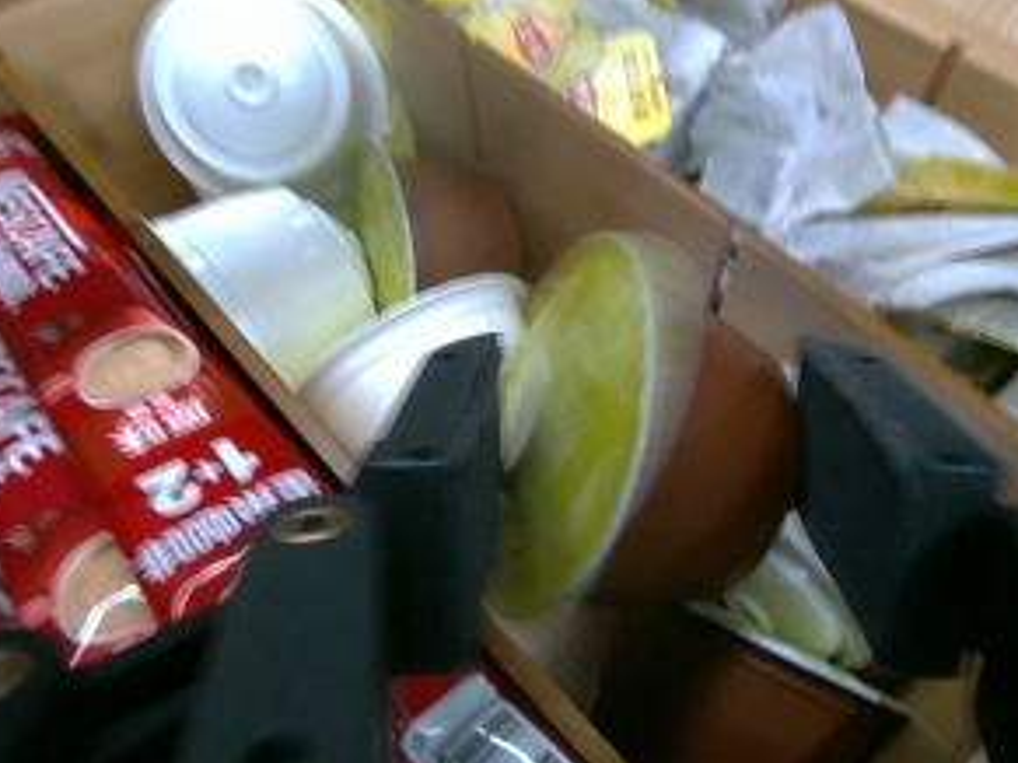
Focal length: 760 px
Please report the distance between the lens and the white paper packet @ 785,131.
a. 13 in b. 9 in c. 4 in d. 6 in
d.
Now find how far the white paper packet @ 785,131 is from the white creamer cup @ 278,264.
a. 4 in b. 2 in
a.
